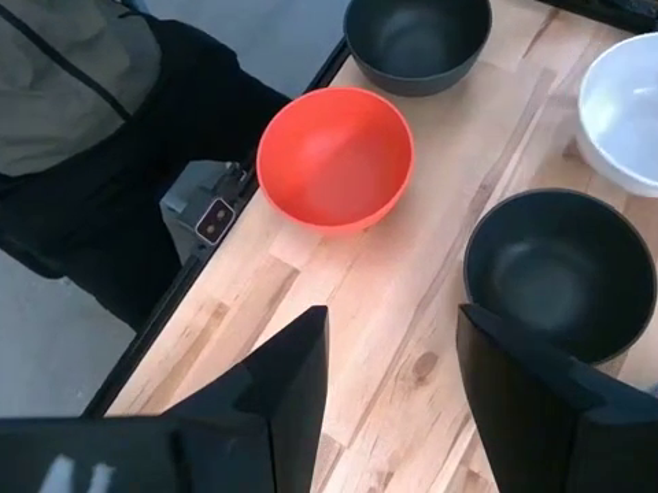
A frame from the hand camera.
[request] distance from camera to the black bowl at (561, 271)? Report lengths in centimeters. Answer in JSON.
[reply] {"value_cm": 39.5}
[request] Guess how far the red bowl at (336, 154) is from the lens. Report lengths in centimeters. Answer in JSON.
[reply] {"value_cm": 46.8}
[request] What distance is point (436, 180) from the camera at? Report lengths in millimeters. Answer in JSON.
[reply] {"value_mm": 467}
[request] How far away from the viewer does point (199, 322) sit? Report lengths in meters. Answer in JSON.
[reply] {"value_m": 0.462}
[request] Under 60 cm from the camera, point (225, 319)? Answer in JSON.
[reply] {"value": true}
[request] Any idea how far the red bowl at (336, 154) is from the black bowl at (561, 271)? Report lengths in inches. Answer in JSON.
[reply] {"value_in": 9.8}
